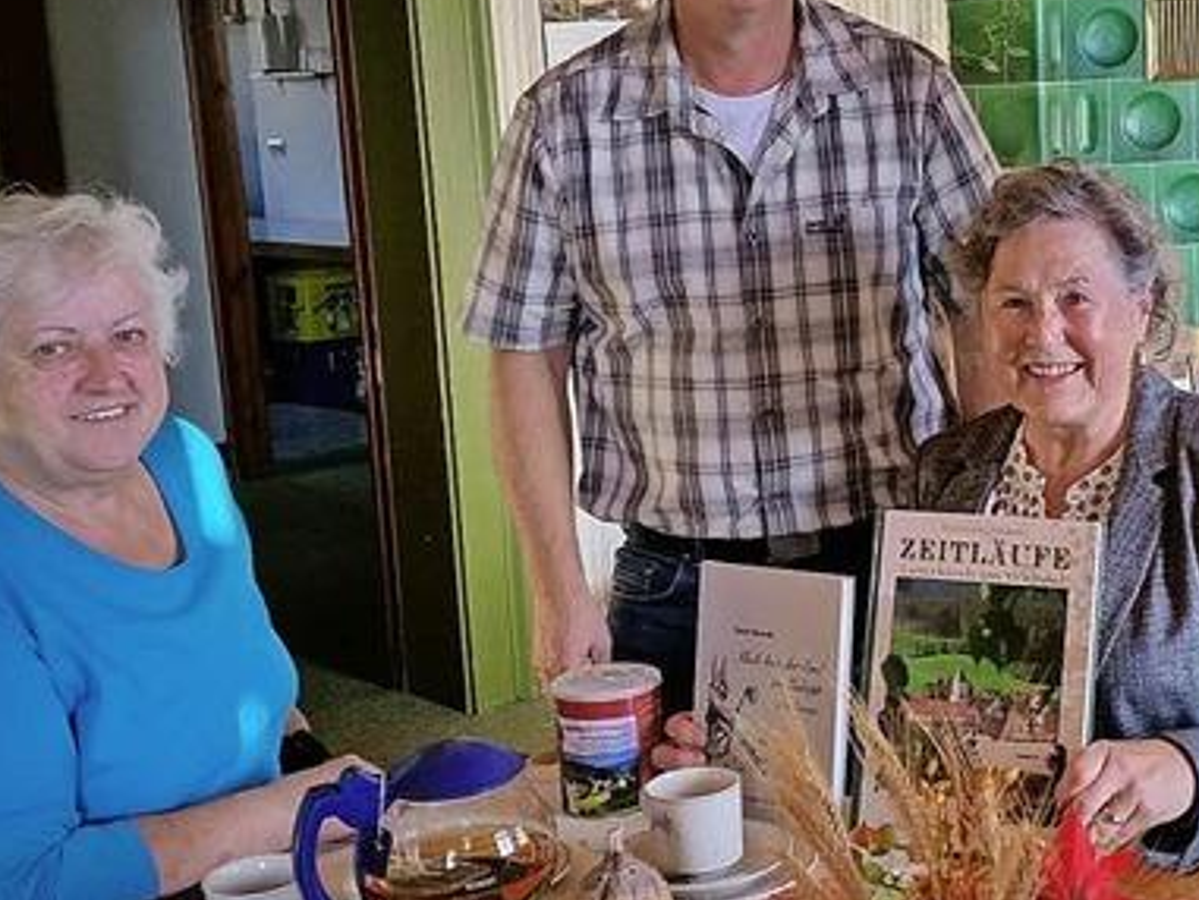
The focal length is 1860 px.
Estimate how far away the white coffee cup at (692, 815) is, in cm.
155.0
